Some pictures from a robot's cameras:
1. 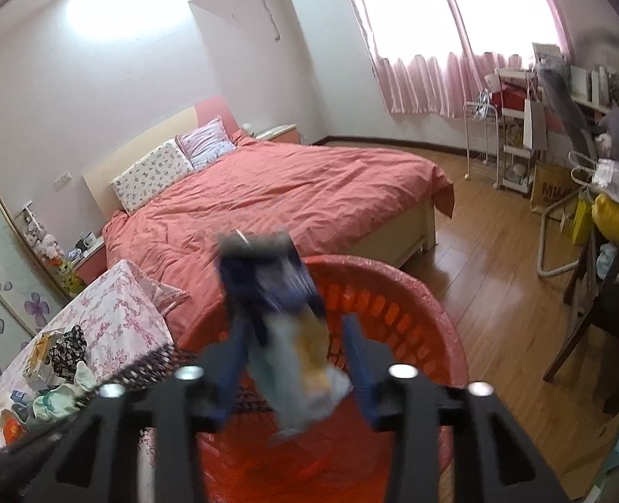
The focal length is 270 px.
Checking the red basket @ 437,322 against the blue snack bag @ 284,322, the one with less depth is the blue snack bag.
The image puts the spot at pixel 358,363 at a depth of 0.08 m.
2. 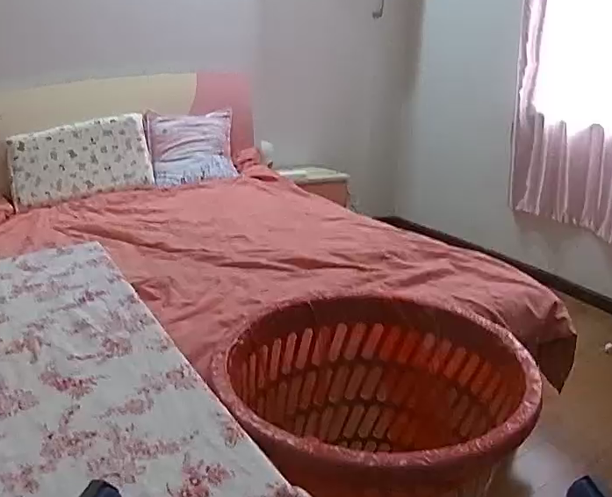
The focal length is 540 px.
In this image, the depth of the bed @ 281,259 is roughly 1.48 m.
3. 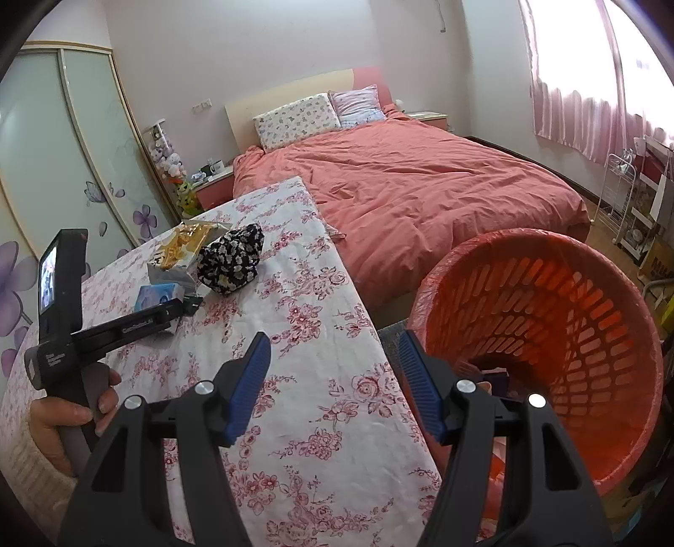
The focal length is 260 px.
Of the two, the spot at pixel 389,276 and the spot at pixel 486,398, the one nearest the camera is the spot at pixel 486,398.
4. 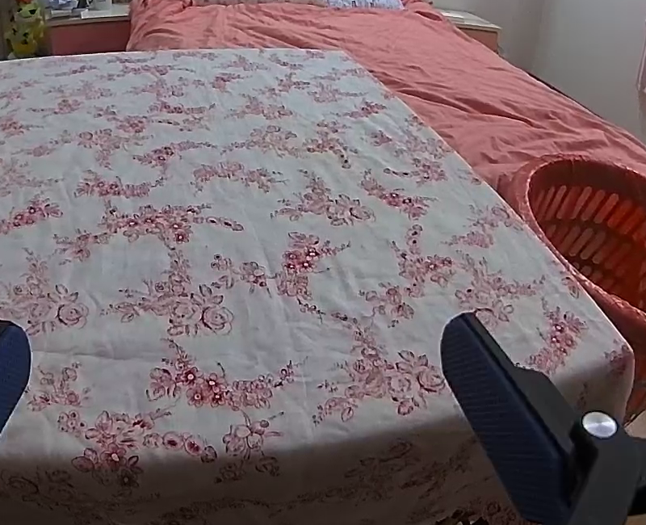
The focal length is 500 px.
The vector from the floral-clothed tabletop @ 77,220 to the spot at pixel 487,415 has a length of 0.29 m.
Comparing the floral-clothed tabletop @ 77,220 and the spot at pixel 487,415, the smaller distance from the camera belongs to the spot at pixel 487,415.
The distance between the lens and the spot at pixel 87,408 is 0.20 m.
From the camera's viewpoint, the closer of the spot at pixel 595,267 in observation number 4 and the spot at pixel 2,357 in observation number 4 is the spot at pixel 2,357 in observation number 4.
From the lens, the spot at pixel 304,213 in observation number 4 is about 0.34 m away.
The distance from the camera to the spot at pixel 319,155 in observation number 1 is 1.35 m.
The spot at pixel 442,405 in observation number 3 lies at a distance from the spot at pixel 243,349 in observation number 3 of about 0.17 m.
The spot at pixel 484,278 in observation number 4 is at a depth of 0.31 m.
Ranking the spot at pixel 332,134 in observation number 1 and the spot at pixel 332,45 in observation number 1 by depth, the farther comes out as the spot at pixel 332,134 in observation number 1.
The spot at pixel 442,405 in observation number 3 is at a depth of 0.07 m.
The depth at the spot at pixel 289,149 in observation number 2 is 3.17 m.
